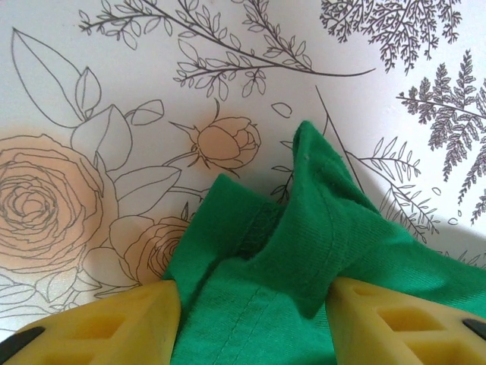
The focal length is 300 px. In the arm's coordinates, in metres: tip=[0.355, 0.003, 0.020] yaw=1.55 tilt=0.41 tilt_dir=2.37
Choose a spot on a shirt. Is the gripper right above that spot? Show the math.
Shirt: at (319, 228)
Going straight down, the gripper lands at: (251, 291)
Offset right in the image ≈ 0.017 m
Offset up in the image ≈ 0.022 m
Image right, in the arm's axes = (cos(yaw), sin(yaw)) = (cos(1.55), sin(1.55)) = (0.021, 1.000)
Image up, in the arm's axes = (-sin(yaw), cos(yaw)) = (-1.000, 0.021)
Move = offset right × image right + offset up × image up = 0.017 × (0.021, 1.000) + 0.022 × (-1.000, 0.021) = (-0.022, 0.017) m
New position = tip + move = (0.355, 0.003) + (-0.022, 0.017) = (0.333, 0.020) m
Length of the move = √((-0.022)² + 0.017²) = 0.028 m
Lined up (within 0.02 m)? 0.028 ≥ 0.02, so no
